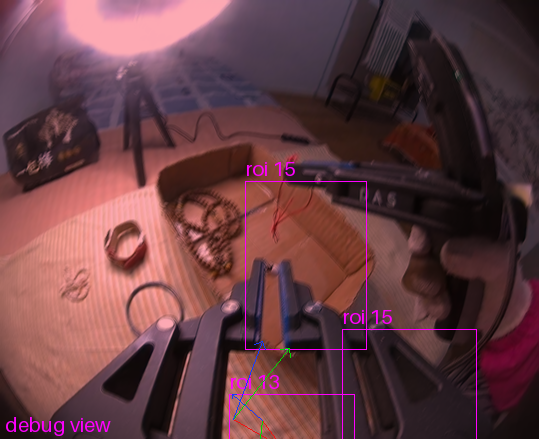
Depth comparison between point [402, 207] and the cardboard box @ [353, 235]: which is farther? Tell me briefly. the cardboard box @ [353, 235]
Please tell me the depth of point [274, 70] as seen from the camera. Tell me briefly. Its depth is about 57.3 in.
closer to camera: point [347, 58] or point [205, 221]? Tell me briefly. Point [205, 221] is closest.
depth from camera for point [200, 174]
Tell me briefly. The depth is 11.2 in.
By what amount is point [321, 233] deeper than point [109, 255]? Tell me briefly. 3.5 in more distance.
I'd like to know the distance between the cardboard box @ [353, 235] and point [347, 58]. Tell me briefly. Estimated: 85.5 in.
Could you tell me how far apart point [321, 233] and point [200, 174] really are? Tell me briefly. Approximately 7.5 in.
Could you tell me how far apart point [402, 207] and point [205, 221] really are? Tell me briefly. Around 8.8 in, point to point.
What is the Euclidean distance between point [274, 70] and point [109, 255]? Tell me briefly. It's about 70.7 in.
